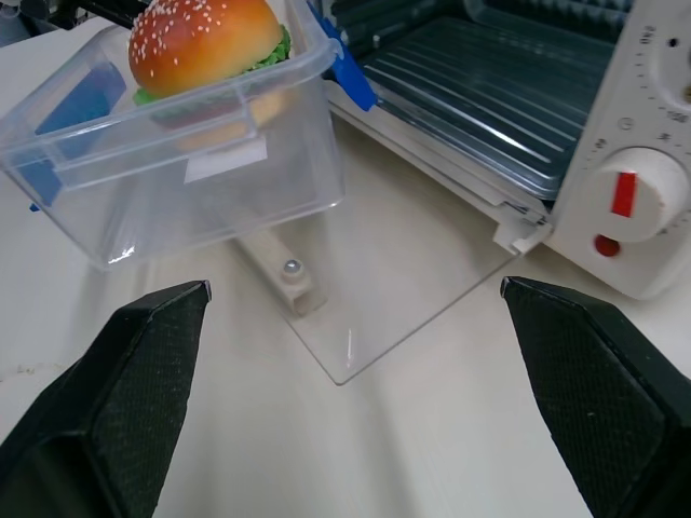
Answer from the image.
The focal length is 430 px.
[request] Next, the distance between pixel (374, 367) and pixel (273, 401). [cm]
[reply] 5.4 centimeters.
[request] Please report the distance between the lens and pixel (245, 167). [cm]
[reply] 20.6 centimeters.
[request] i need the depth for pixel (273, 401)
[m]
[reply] 0.216 meters.
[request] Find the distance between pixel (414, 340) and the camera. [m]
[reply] 0.230 meters.
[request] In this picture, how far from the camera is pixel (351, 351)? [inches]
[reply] 9.1 inches.
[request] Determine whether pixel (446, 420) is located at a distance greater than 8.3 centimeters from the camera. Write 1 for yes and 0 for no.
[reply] 1
